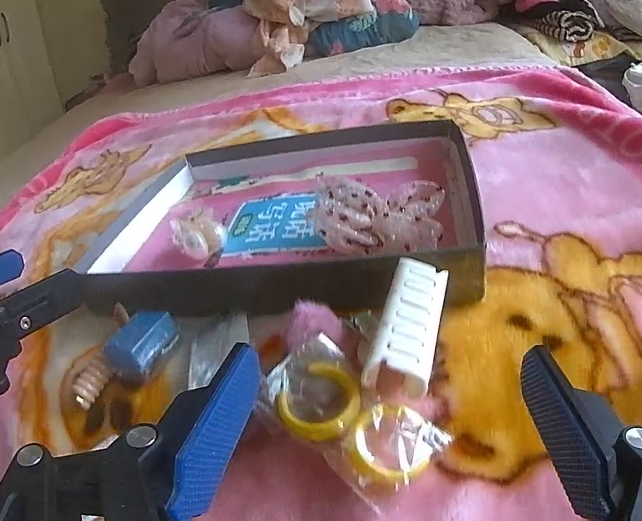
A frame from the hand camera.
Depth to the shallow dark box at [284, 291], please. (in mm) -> approx. 251 millimetres
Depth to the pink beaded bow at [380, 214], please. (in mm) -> approx. 269 millimetres
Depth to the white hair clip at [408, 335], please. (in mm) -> approx. 182 millimetres
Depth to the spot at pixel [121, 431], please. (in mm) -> approx. 213 millimetres
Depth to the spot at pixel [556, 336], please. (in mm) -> approx. 198 millimetres
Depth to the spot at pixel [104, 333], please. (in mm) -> approx. 285 millimetres
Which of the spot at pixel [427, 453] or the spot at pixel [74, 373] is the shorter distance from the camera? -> the spot at pixel [427, 453]
